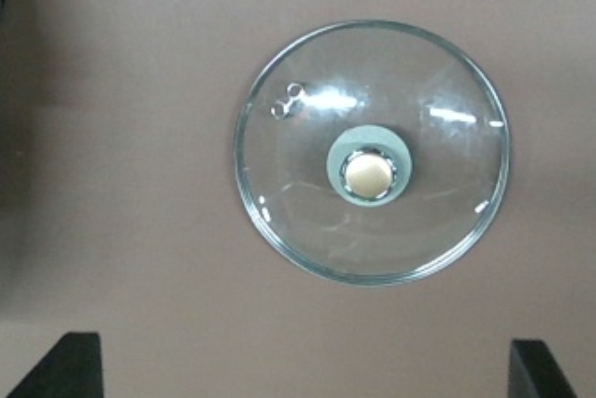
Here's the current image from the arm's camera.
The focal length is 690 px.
How much further along its pointing direction must the tool tip go to reach the level of the lid at 373,134? In mm, please.
Along the tool axis, the lid at 373,134 sits beyond the tool tip by 420 mm.
Should the hand be moved left or right to match up with the lid at 373,134?
To grasp the lid at 373,134, the jaws have to slide right.
